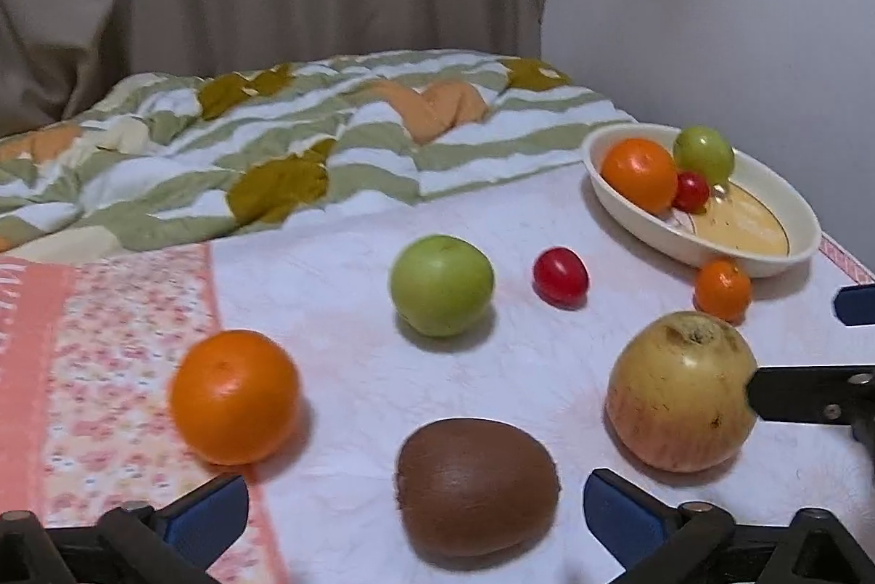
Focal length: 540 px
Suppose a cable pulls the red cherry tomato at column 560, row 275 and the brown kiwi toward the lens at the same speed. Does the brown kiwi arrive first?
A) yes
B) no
A)

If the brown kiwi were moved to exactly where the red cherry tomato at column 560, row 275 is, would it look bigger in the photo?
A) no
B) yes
A)

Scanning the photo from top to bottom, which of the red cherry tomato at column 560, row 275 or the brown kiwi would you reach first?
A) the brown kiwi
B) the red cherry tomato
B)

